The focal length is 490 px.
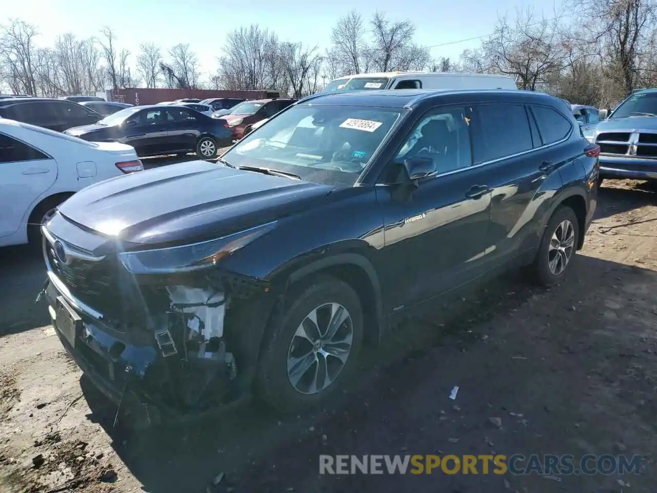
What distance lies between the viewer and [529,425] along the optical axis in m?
3.01

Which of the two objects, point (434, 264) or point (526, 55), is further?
point (526, 55)

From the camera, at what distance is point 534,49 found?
30.2 metres

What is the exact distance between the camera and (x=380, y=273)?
125 inches

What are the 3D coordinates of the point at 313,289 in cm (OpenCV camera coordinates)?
(-9, 24, 280)

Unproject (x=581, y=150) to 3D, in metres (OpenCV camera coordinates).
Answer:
(2.61, -0.99, 5.07)

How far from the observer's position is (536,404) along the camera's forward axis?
3.21 meters

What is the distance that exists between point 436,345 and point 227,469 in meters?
1.95

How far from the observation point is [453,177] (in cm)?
370

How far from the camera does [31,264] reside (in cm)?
563

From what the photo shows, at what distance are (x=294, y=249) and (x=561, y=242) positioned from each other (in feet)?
11.4

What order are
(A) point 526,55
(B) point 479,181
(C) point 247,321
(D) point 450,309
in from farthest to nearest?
(A) point 526,55
(D) point 450,309
(B) point 479,181
(C) point 247,321

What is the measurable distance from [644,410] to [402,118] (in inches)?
97.9

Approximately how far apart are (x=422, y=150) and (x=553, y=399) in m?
1.92

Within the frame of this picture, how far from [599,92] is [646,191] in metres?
20.9

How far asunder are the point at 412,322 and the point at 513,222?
123cm

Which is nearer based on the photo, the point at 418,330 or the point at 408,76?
the point at 418,330

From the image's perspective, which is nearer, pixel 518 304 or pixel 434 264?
pixel 434 264

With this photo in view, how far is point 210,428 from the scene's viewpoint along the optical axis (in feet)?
9.70

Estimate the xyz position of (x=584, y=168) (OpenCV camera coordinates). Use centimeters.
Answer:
(262, -80, 503)

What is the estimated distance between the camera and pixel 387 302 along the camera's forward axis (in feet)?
10.8

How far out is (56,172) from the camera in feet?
18.0

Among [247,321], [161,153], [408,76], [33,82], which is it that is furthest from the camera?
[33,82]
